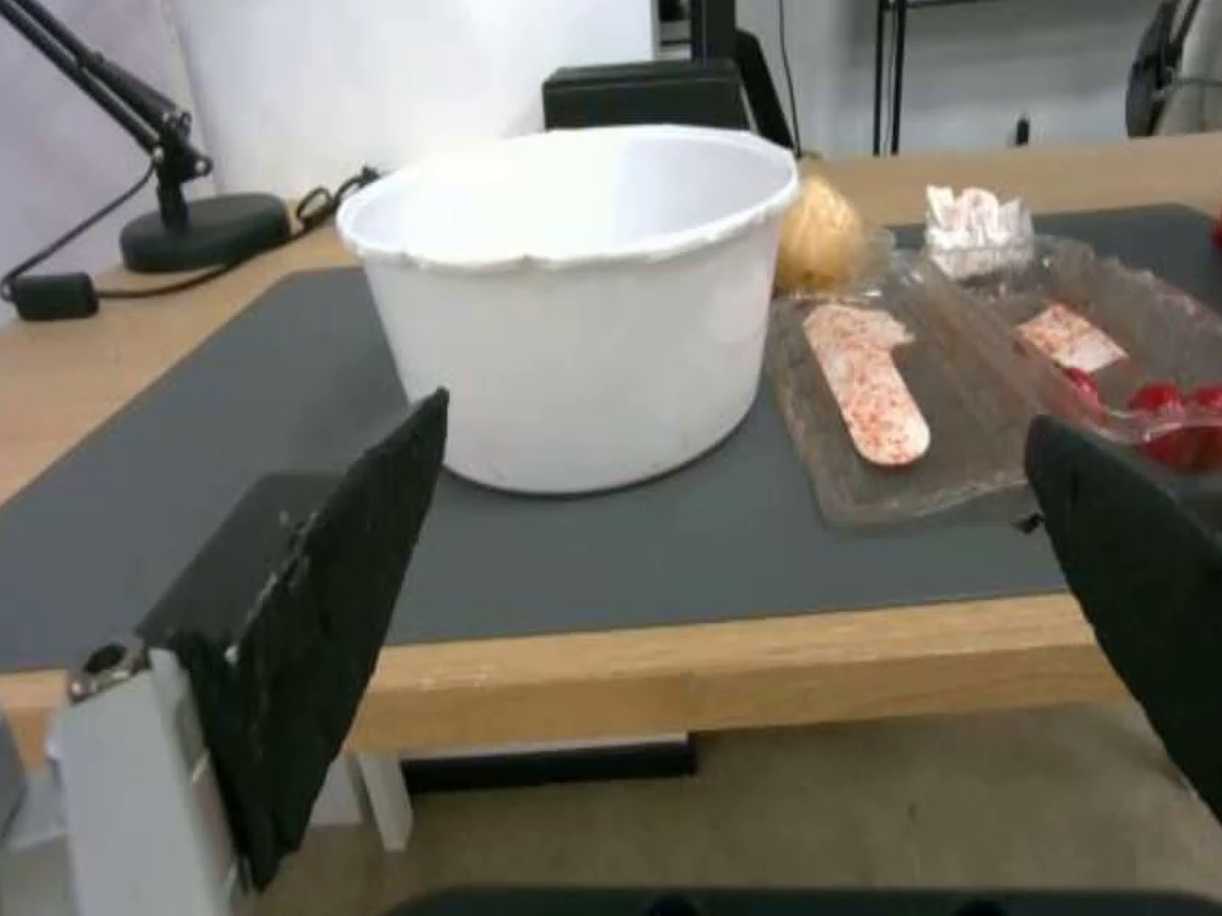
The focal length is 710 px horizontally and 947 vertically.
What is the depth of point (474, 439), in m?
0.32
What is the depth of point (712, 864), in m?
1.04
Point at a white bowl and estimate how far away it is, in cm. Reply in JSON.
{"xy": [571, 279], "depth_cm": 27.4}
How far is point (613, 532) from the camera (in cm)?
30.7
